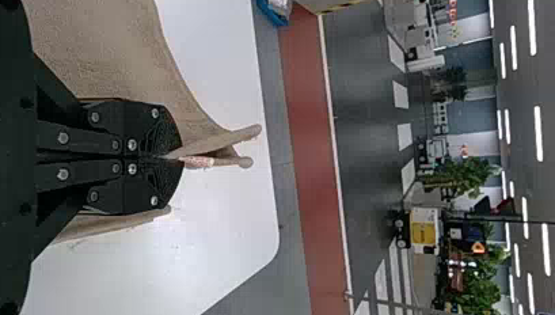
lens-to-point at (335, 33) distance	3.38 m
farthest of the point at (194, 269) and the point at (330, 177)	the point at (330, 177)
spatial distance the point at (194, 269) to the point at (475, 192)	8.95 m
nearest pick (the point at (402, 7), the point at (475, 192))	the point at (402, 7)
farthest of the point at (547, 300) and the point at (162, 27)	the point at (547, 300)
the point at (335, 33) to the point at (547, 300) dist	8.12 m
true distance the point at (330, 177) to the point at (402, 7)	5.04 m
